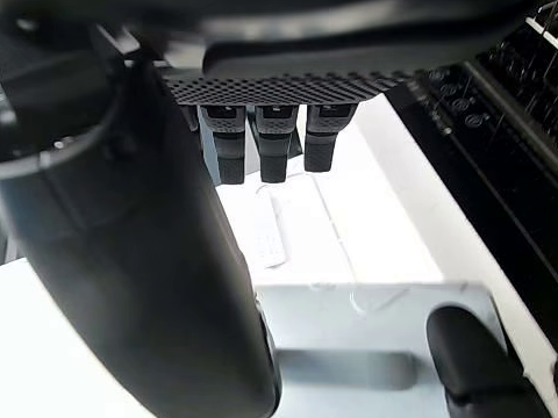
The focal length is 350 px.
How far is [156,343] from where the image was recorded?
6.6 cm

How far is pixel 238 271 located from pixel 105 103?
0.136ft

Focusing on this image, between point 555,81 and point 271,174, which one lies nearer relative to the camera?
point 271,174

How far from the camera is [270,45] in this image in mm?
50

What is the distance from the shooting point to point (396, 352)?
0.475 feet

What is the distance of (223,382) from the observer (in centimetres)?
8.1

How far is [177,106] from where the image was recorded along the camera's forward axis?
0.197 feet

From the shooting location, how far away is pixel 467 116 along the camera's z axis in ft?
1.253

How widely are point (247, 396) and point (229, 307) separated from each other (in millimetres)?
33

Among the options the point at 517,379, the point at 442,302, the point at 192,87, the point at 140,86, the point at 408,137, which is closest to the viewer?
the point at 140,86

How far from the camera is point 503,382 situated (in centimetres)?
10.8

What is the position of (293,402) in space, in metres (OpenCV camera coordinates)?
(0.006, 0.086, 0.157)

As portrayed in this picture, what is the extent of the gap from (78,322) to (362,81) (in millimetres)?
75

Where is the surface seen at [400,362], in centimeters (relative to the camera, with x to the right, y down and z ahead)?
(4.8, 6.1, 14.3)

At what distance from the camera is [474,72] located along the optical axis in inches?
15.95

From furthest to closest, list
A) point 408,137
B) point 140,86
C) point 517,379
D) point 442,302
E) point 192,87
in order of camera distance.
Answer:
point 408,137
point 442,302
point 517,379
point 192,87
point 140,86

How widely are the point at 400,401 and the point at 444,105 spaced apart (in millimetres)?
345

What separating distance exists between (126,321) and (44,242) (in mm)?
20

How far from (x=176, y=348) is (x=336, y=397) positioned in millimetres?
108

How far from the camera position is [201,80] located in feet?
0.240

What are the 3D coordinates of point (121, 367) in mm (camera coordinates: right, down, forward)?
(-31, 31, 68)

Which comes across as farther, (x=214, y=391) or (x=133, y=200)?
(x=214, y=391)

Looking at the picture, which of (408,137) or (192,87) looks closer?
(192,87)
